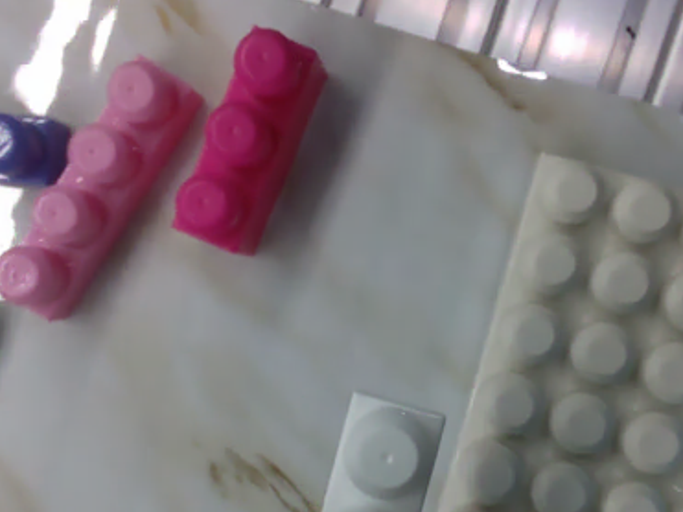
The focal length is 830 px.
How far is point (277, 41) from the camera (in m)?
0.340
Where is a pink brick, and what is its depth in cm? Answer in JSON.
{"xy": [254, 128], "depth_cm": 34.0}
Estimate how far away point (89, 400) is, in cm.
40.5
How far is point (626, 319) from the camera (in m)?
0.362
